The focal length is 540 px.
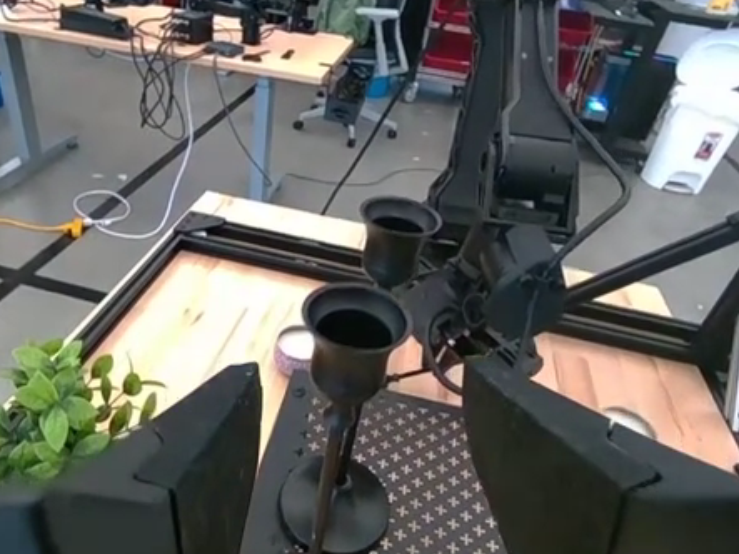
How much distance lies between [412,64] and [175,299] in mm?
3431

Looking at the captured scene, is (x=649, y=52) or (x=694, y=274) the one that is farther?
(x=649, y=52)

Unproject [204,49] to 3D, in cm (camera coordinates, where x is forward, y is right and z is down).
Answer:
(193.4, -60.6, -83.2)

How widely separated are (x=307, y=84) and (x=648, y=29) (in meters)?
2.760

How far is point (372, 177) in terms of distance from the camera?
3.103 metres

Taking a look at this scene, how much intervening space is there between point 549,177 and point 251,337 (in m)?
0.374

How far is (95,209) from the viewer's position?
2376 mm

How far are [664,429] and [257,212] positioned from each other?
630 mm

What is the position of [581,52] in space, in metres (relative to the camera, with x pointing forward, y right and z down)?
(4.130, 1.531, -1.637)

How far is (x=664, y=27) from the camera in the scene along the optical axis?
3.583 m

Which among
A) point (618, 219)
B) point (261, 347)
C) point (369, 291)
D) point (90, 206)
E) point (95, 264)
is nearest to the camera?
point (369, 291)

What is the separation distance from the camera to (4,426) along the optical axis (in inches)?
13.11

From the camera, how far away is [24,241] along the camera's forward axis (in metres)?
2.095

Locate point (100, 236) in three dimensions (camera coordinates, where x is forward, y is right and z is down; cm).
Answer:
(221.3, -115.3, -17.6)

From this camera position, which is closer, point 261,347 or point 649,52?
point 261,347

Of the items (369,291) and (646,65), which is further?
(646,65)

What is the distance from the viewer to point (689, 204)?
3.460 m

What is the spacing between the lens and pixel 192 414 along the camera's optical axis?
7.5 cm

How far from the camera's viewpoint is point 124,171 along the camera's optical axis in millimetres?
2717

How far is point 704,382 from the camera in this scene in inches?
28.29

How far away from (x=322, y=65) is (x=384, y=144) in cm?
157.9

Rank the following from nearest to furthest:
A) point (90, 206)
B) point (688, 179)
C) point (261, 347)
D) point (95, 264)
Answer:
point (261, 347), point (95, 264), point (90, 206), point (688, 179)

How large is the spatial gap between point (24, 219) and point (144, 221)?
0.507 metres
